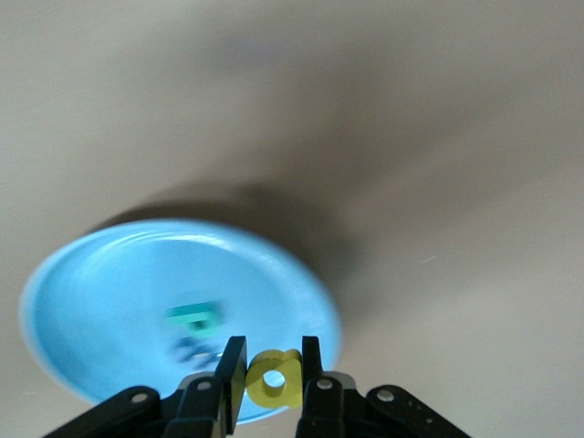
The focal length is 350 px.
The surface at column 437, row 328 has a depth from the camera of twenty-seven centimetres.
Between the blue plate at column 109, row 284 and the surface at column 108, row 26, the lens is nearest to the surface at column 108, row 26.
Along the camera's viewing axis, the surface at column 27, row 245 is twenty-two centimetres out.
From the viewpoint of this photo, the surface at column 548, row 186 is twenty-one centimetres away.
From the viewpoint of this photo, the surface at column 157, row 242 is twenty-one centimetres away.
